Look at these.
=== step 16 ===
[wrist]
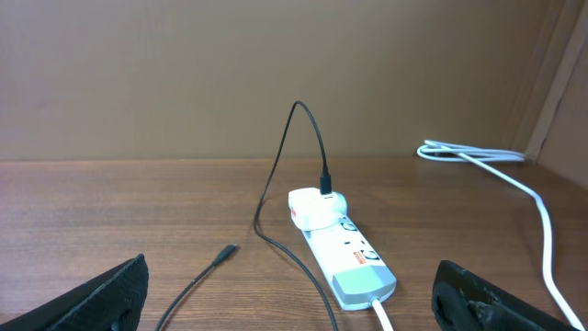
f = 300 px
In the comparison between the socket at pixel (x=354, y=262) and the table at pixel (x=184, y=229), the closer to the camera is the socket.
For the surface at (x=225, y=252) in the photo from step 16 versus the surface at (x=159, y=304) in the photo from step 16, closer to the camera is the surface at (x=159, y=304) in the photo from step 16.
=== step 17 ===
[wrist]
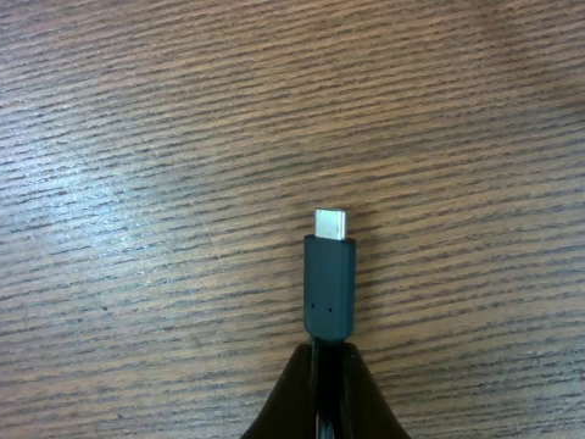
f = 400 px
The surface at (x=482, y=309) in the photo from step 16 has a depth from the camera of 0.072 m.
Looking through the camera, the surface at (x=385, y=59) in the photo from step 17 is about 0.089 m away.
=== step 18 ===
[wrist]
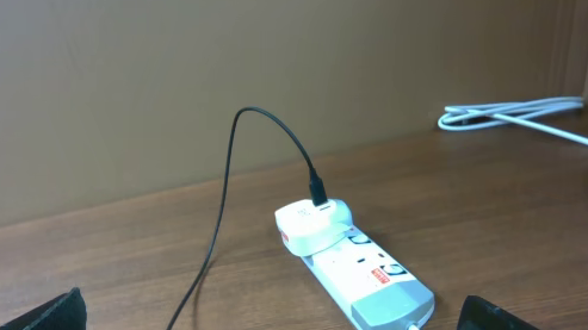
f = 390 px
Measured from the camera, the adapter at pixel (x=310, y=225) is 0.365 m away.
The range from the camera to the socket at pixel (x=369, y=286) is 0.318 m.
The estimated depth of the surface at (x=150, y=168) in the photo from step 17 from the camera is 0.099 m.
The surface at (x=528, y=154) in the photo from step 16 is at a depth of 0.643 m.
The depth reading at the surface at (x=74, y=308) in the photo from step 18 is 0.087 m.
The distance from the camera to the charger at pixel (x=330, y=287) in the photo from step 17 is 0.085 m.
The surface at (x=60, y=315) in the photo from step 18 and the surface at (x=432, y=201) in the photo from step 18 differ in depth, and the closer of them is the surface at (x=60, y=315) in the photo from step 18.
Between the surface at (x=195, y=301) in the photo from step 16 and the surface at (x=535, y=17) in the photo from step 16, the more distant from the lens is the surface at (x=535, y=17) in the photo from step 16.
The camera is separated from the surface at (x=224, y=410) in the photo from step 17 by 0.099 m.
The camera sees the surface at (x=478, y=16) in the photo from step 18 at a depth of 0.599 m.
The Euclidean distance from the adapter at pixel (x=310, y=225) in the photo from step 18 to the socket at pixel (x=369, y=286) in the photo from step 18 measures 0.078 m.
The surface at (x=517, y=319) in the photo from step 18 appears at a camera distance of 0.079 m.
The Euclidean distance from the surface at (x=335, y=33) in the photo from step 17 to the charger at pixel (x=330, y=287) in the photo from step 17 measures 0.058 m.
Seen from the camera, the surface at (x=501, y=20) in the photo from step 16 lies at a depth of 0.544 m.
